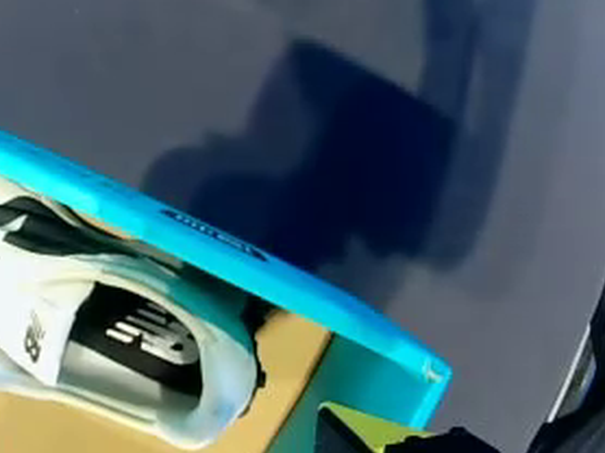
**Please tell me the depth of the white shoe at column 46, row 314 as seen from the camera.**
around 17.6 centimeters

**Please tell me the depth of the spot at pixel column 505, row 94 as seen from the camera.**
around 33.6 centimeters

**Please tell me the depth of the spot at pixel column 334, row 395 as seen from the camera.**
around 25.9 centimeters

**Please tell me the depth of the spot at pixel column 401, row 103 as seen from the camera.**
around 31.8 centimeters

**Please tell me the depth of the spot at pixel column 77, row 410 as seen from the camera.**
around 27.7 centimeters

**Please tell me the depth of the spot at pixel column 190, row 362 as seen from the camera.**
around 25.1 centimeters

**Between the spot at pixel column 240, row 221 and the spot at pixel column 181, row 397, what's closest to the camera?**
the spot at pixel column 181, row 397

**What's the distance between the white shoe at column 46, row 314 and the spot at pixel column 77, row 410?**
around 14.3 centimeters

